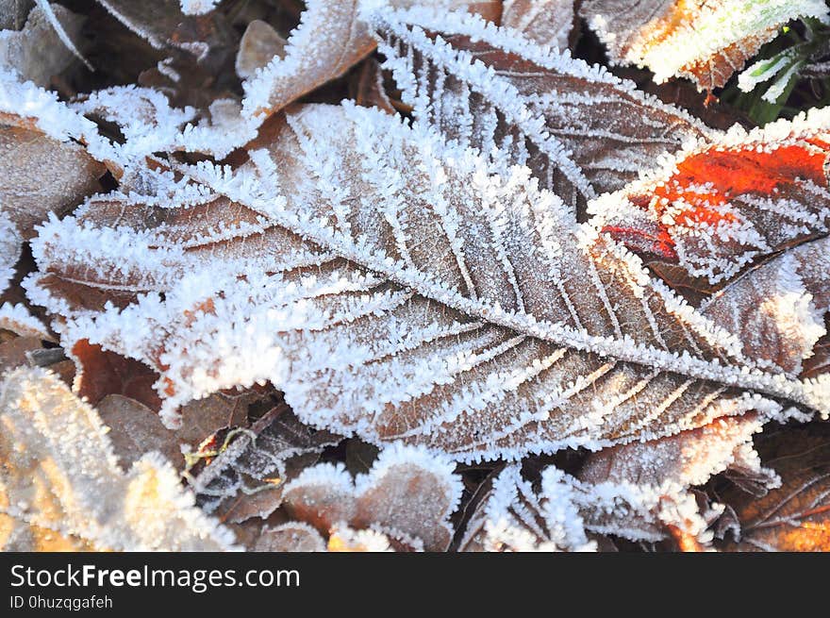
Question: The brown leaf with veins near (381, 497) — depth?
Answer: 5.1 inches.

